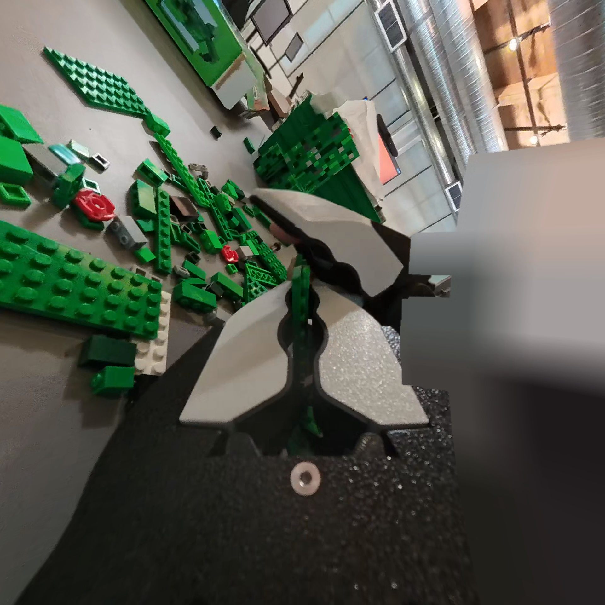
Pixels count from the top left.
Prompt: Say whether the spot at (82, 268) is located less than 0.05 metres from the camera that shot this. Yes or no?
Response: no

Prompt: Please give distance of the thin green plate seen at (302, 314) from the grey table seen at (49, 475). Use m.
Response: 0.10 metres

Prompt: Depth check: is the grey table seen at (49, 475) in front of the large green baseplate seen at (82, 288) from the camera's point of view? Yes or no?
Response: yes

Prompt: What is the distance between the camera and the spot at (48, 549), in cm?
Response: 7 centimetres

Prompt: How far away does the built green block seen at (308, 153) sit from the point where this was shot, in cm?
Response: 37 centimetres

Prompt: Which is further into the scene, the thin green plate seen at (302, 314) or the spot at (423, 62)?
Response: the spot at (423, 62)

